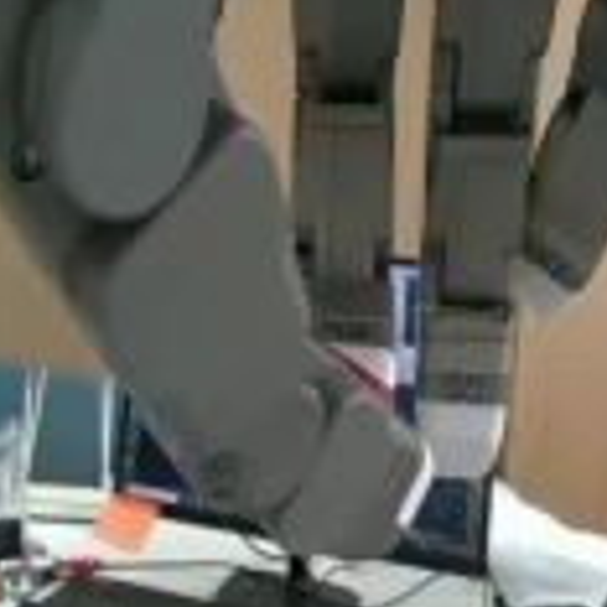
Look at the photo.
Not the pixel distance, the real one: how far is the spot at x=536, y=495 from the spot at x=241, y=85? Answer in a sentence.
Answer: As the crow flies, the spot at x=536, y=495 to the spot at x=241, y=85 is 1.60 meters.
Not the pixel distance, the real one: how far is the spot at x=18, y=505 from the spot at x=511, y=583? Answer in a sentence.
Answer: As the crow flies, the spot at x=18, y=505 to the spot at x=511, y=583 is 0.78 meters.
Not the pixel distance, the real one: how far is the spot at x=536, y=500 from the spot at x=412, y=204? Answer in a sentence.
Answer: As the crow flies, the spot at x=536, y=500 to the spot at x=412, y=204 is 0.92 meters.
